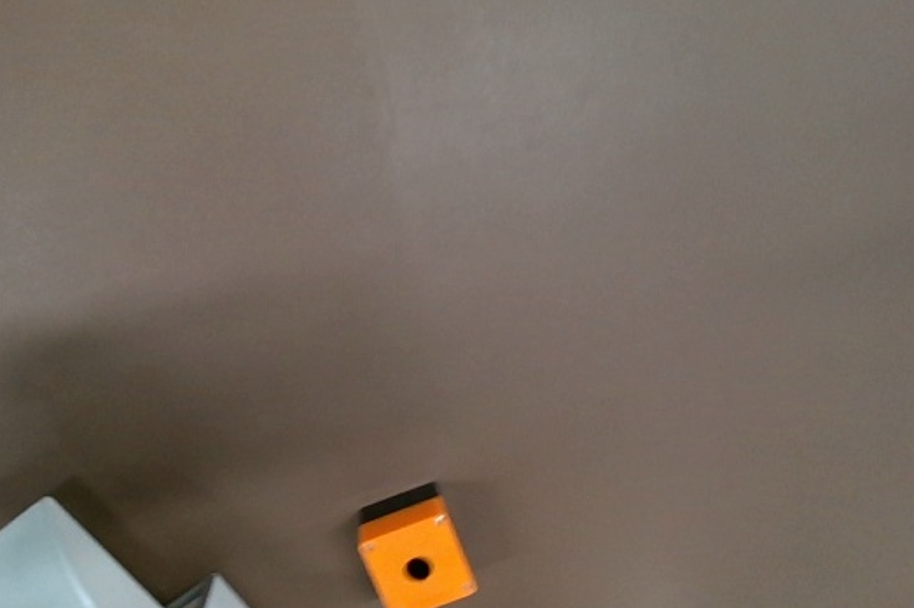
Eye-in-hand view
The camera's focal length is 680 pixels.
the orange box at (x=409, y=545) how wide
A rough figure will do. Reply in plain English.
I'd say 76 mm.
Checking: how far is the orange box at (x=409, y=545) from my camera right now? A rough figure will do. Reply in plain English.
It's about 537 mm away.
